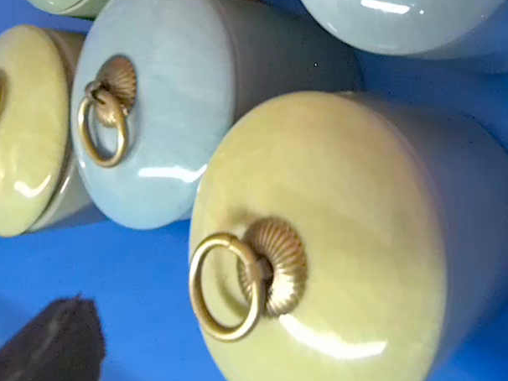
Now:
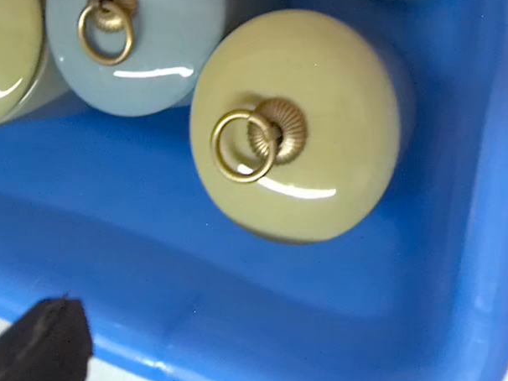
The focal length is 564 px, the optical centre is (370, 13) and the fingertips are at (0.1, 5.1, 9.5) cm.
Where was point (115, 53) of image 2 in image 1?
[111, 152]
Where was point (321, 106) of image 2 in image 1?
[326, 232]
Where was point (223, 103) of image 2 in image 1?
[214, 221]
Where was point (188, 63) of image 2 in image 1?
[190, 165]
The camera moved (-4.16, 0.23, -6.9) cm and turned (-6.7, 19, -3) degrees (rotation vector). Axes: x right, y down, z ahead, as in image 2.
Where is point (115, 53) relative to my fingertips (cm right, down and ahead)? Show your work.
Match in image 1: (111, 152)
Lens distortion: small
Without the rotation = (111, 152) rotated by (6.7, -19, 3) degrees = (-165, 87)
Parallax in x = -165 − 115 = -280 px
Pixels from centre = -165 − 370 = -535 px
Depth = (focal length × move right − pixels from centre × move ahead) ÷ parallax = (564 × (-4.16) − (-535) × (-6.9)) ÷ (-280) = (-2346.24 − 3691.5) ÷ (-280) = -6037.74 ÷ (-280) = 21.6 cm
Right of the camera = (x − centre x) × depth ÷ focal length = (115 − 370) × 21.6 ÷ 564 = -9.8 cm
Down from the camera = (y − centre y) × depth ÷ focal length = (53 − 13) × 21.6 ÷ 564 = 1.5 cm
Offset = (right, down, depth) − fingertips = (-9.8, 1.5, 21.6) − (0.1, 5.1, 9.5) = (-9.9, -3.6, 12.1) cm
Is that point where the fingertips would close? no
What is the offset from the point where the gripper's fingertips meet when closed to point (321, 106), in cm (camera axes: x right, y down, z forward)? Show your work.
Match in image 1: (326, 232)
Lens distortion: small
Without the rotation = (326, 232) rotated by (6.7, -19, 3) degrees = (120, 166)
Parallax in x = 120 − 321 = -201 px
Pixels from centre = 120 − 370 = -250 px
Depth = (focal length × move right − pixels from centre × move ahead) ÷ parallax = (564 × (-4.16) − (-250) × (-6.9)) ÷ (-201) = (-2346.24 − 1725) ÷ (-201) = -4071.24 ÷ (-201) = 20.3 cm
Right of the camera ≈ -1.7 cm
Down from the camera ≈ 3.1 cm
Offset = (right, down, depth) − fingertips = (-1.7, 3.1, 20.3) − (0.1, 5.1, 9.5) = (-1.8, -2.0, 10.8) cm
Is that point where the fingertips would close? no
